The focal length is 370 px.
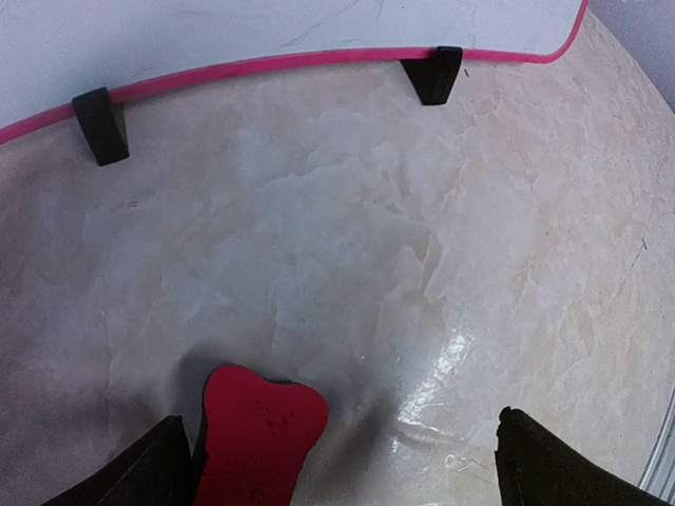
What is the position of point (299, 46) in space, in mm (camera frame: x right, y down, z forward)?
(-15, -78, 125)

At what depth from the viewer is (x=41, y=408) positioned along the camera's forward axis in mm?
94

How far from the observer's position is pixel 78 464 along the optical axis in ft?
0.31

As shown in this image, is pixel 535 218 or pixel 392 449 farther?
pixel 535 218

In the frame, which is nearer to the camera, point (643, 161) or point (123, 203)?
point (123, 203)

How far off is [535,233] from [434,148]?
0.07 metres

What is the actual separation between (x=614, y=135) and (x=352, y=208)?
0.732ft

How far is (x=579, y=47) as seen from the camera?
0.772 ft

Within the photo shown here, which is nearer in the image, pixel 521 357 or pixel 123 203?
pixel 123 203

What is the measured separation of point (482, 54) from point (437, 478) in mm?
195

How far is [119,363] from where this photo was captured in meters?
0.11

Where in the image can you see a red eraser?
(258, 438)

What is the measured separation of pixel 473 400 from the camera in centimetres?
13.7

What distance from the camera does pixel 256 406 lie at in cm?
10.0

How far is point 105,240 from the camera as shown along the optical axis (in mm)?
115

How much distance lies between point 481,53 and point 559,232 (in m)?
0.10

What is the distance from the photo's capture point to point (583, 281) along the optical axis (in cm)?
16.8

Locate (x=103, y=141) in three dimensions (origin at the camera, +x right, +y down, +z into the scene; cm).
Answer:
(-8.5, -4.1, 11.3)
